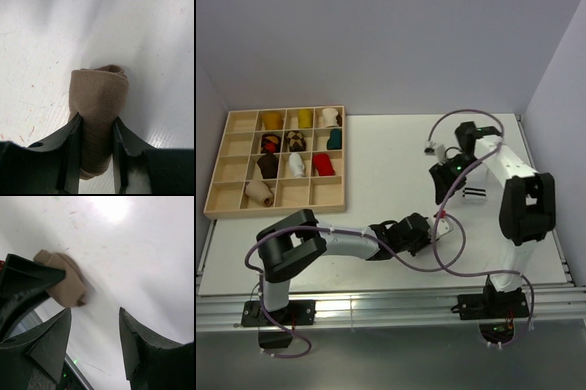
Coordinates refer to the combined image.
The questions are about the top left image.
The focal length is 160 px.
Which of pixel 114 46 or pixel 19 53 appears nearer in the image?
pixel 114 46

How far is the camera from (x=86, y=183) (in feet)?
0.56

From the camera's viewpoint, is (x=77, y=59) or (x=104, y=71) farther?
(x=77, y=59)

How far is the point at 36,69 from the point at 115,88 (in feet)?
0.34

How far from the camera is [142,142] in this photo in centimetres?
8.1

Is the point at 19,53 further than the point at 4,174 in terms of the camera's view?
Yes

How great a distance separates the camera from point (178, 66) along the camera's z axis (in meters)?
0.15

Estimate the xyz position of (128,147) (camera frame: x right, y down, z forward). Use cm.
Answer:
(1.5, 2.3, 7.2)

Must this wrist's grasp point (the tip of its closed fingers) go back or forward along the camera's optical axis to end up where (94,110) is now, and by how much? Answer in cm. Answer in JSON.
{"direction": "back", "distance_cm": 2.6}

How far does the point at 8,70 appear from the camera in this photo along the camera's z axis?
0.19 metres

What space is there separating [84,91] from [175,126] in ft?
0.31

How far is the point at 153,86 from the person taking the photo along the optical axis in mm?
152

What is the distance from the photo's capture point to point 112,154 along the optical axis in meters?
0.13

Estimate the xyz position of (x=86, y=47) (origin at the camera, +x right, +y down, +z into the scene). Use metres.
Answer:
(-0.011, -0.052, 0.167)

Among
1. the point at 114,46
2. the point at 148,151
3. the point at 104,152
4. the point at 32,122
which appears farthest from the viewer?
the point at 32,122

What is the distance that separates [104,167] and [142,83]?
85 mm

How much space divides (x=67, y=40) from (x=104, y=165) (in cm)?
13.0

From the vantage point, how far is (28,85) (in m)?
0.18

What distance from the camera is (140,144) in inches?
3.05

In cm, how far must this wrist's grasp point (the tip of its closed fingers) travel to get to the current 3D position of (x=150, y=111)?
5.1

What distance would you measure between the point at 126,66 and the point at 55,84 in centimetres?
7.9

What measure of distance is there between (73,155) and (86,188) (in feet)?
0.35

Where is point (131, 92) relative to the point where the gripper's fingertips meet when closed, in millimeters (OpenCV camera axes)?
(33, -23, 8)

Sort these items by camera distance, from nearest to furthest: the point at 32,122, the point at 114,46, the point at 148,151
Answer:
the point at 148,151, the point at 114,46, the point at 32,122

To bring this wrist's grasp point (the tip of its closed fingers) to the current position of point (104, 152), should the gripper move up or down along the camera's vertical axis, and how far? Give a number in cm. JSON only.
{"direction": "down", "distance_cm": 2.5}

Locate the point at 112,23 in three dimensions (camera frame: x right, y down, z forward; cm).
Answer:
(1.6, -7.5, 16.1)

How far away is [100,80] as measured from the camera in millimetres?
123
